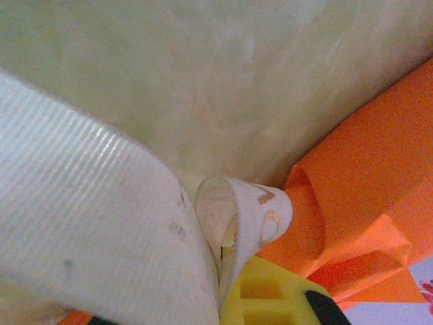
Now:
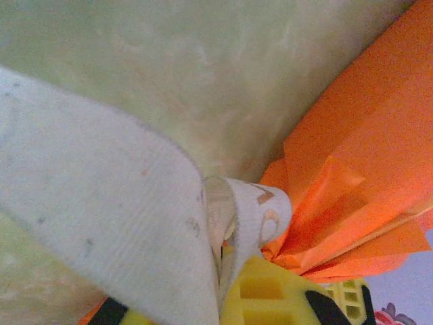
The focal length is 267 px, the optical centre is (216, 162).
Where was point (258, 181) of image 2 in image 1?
hidden
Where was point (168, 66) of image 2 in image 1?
[208, 55]
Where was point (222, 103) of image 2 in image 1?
[249, 111]
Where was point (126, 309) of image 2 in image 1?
on the gripper
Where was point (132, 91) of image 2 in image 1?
[158, 78]
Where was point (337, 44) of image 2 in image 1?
[369, 71]
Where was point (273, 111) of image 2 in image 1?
[292, 129]
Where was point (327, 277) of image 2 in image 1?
hidden
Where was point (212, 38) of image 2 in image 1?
[265, 34]
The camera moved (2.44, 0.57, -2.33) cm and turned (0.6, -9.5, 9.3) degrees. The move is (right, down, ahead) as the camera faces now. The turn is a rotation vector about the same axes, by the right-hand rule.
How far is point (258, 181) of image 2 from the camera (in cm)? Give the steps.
In image 1: hidden, so can't triangulate
Depth ≈ 18.0 cm
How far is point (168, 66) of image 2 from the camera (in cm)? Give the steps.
In image 1: (208, 55)
Lens distortion: small
Without the rotation = (208, 55) rotated by (-0.6, 9.5, -9.3) degrees = (235, 57)
Disparity in x = 235 − 168 = 67 px
Pixels from centre = 235 − 216 = 19 px
Depth = (focal length × move right − pixels from centre × move ahead) ÷ disparity = (267 × 2.44 − 19 × (-2.33)) ÷ 67 = (651.48 − (-44.27)) ÷ 67 = 695.75 ÷ 67 = 10.4 cm
